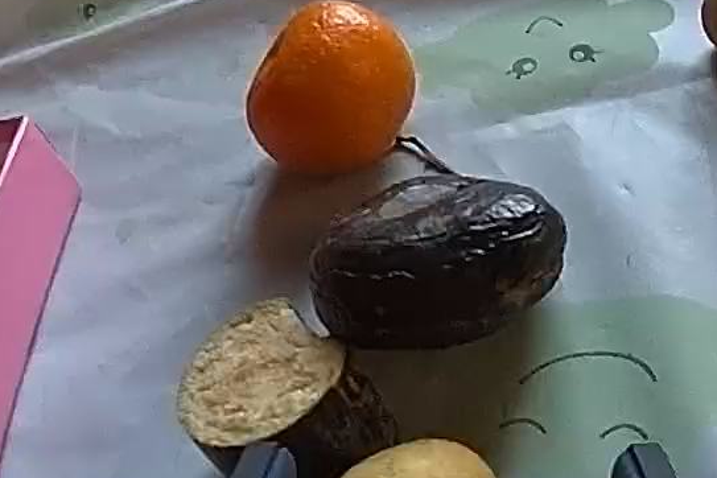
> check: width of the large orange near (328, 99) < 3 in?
Yes
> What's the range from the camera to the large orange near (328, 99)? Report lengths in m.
From the lens, the large orange near (328, 99) is about 0.17 m away.
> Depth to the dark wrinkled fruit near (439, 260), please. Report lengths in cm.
Relative to the camera, the dark wrinkled fruit near (439, 260) sits at a depth of 13 cm.
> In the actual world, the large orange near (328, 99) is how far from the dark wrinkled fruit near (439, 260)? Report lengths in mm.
Measured in 3D, the distance from the large orange near (328, 99) to the dark wrinkled fruit near (439, 260) is 61 mm.
